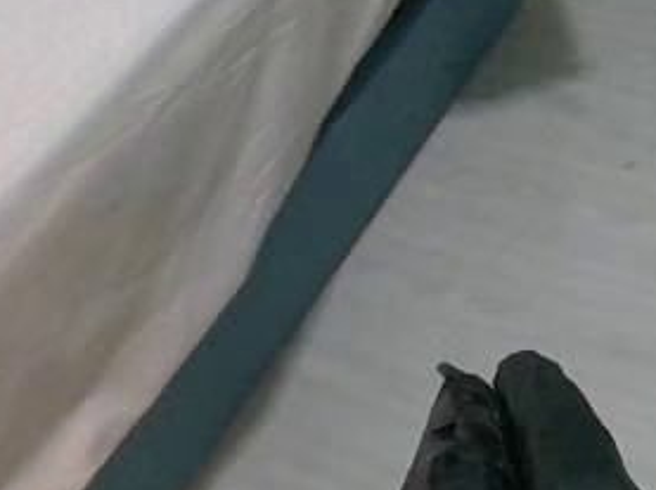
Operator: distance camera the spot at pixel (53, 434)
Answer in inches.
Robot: Roughly 29.9 inches from the viewpoint.
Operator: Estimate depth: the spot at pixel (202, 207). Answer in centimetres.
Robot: Roughly 84.1 centimetres from the viewpoint.
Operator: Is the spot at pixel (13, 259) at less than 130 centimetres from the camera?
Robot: Yes.
